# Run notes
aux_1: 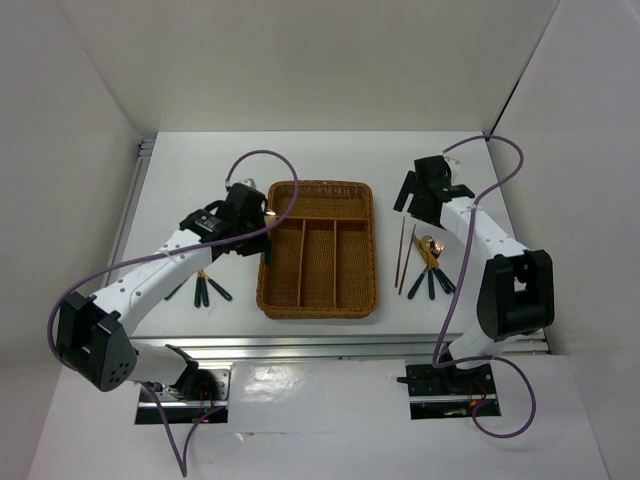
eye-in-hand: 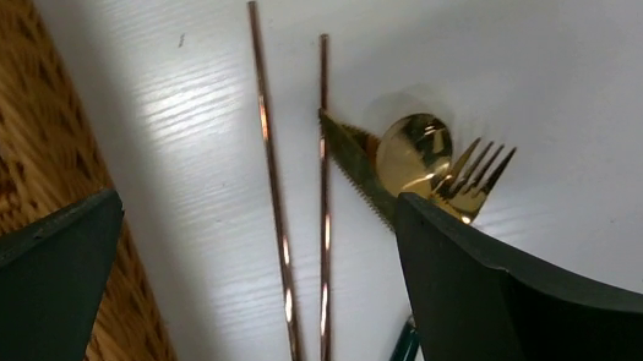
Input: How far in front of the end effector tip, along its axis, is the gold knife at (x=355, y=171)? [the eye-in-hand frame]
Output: 6.1 centimetres
